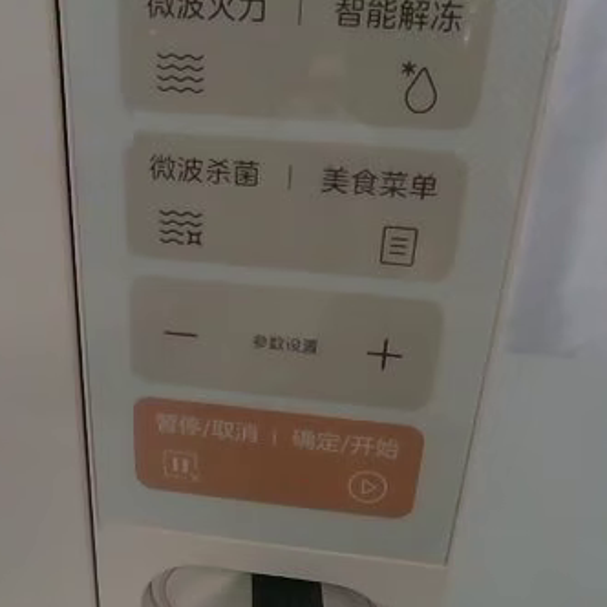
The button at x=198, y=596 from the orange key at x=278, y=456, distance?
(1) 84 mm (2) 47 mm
2
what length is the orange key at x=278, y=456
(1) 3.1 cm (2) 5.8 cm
2
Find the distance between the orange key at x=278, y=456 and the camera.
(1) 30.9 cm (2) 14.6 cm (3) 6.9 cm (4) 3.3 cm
2
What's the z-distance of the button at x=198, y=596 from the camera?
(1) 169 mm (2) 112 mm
1
